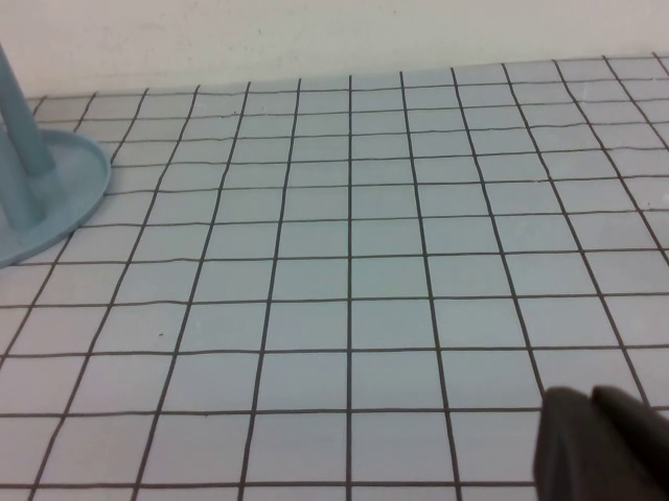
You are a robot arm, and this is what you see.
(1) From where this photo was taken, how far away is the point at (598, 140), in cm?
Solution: 47.7 centimetres.
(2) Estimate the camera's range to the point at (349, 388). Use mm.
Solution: 317 millimetres.
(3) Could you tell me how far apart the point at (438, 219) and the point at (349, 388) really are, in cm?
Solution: 14.7 centimetres.
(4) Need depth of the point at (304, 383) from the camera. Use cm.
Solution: 32.0 centimetres.
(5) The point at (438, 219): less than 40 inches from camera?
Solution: Yes.
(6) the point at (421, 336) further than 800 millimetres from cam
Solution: No.
